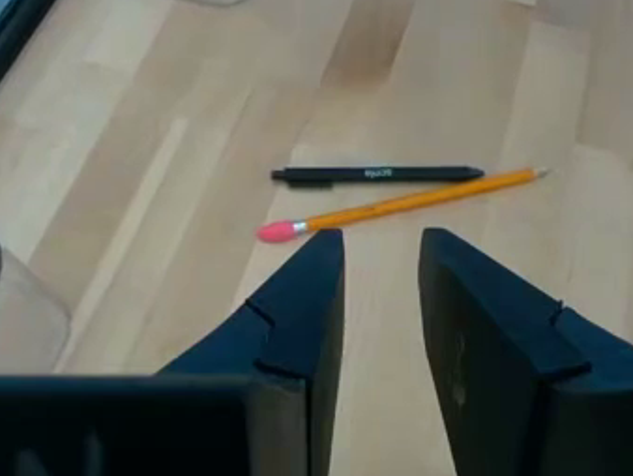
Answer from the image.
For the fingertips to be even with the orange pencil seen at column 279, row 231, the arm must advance 10.4 inches.
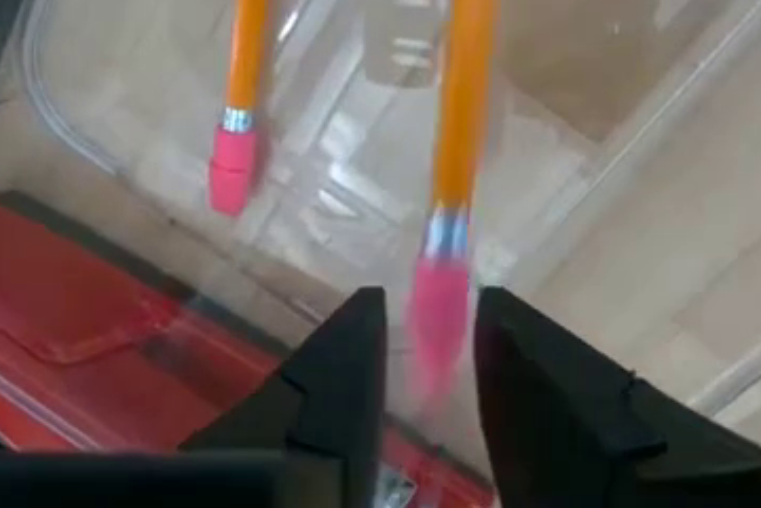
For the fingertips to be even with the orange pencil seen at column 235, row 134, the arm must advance 3.0 inches.
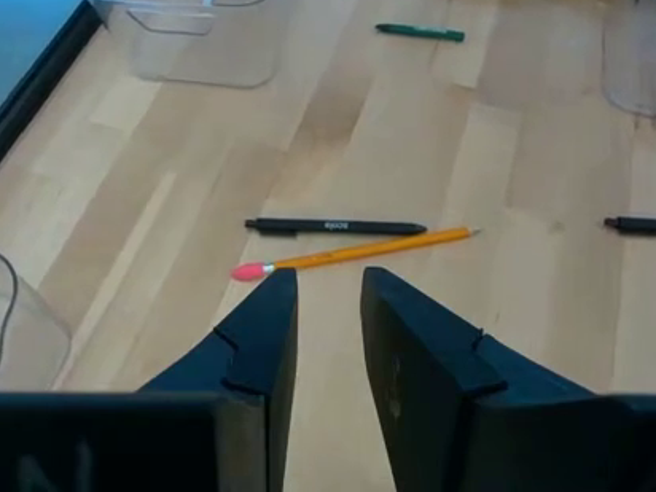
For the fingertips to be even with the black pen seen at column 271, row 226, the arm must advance 11.5 inches.
